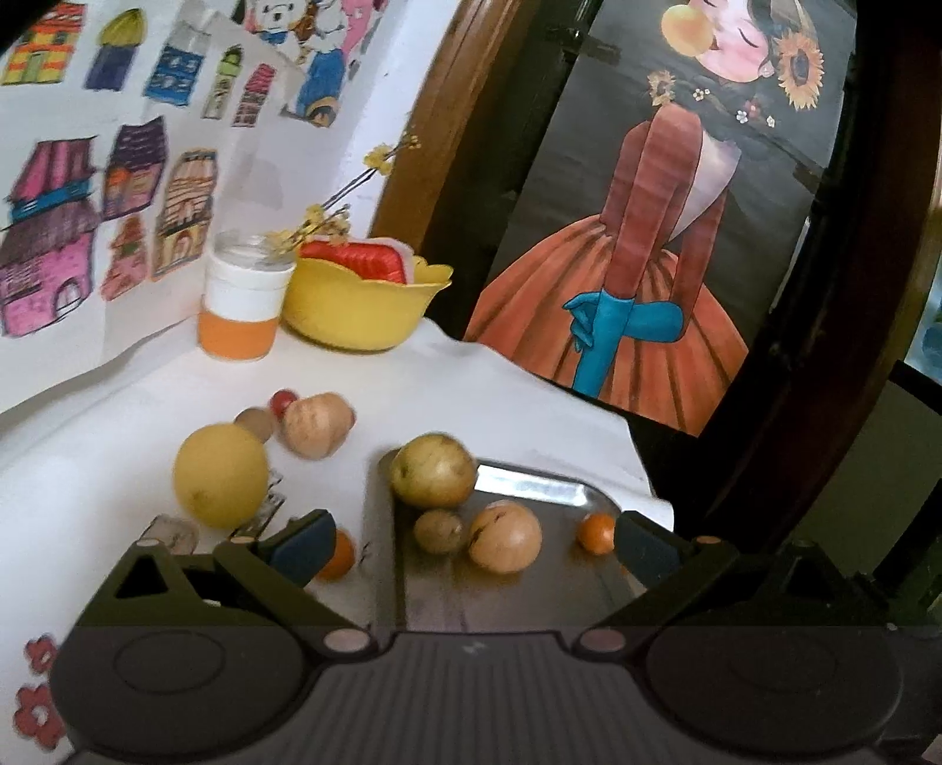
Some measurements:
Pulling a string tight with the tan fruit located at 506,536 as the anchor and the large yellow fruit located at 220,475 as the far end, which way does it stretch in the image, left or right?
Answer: left
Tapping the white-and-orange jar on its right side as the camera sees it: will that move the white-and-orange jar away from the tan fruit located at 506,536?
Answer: yes
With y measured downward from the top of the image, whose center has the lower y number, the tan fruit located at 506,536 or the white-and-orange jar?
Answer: the white-and-orange jar
